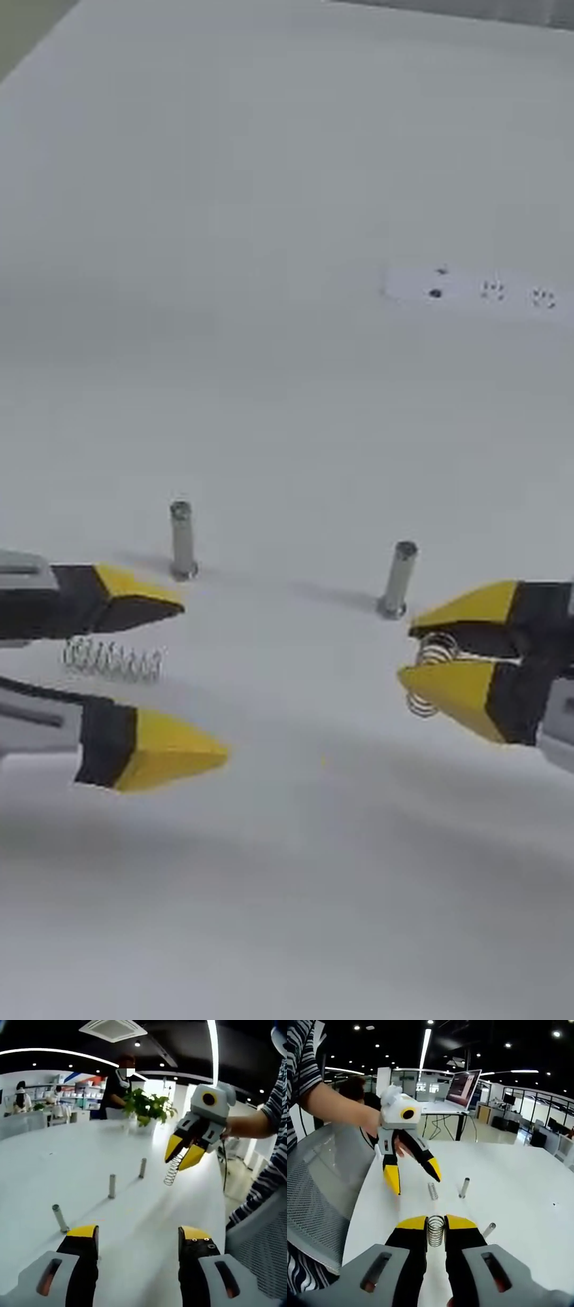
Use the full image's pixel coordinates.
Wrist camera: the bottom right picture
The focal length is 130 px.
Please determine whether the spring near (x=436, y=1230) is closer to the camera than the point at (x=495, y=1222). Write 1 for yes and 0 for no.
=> 1
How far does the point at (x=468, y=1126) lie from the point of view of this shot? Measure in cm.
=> 405.5 centimetres
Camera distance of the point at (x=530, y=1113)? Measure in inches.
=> 156.3 inches
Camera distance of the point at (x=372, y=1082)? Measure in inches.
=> 170.6 inches
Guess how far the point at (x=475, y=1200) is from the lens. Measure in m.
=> 0.296 metres
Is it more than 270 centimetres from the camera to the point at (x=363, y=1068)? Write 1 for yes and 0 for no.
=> 1
